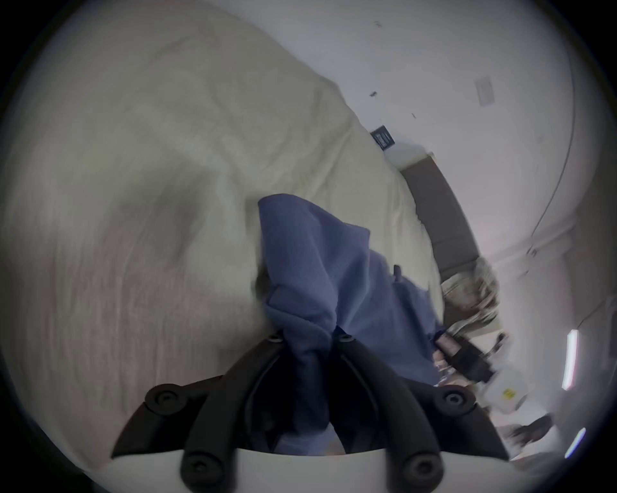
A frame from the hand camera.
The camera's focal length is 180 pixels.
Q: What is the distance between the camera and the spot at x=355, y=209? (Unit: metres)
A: around 0.249 meters
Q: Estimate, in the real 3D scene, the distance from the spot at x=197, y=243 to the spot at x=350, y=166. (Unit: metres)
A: around 0.293 meters
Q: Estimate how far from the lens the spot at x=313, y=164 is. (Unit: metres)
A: around 0.193 meters
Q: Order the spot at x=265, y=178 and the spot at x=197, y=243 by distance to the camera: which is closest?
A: the spot at x=197, y=243
